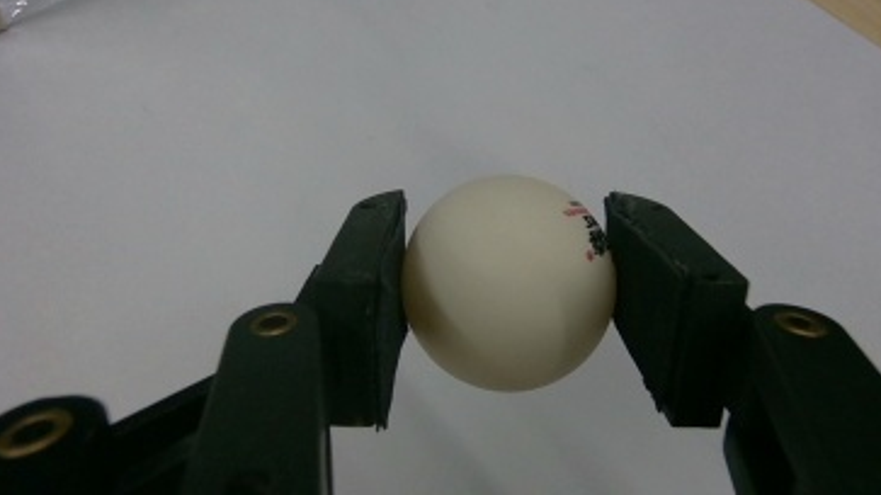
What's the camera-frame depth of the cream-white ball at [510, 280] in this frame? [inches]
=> 3 in
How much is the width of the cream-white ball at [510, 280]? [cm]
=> 3 cm
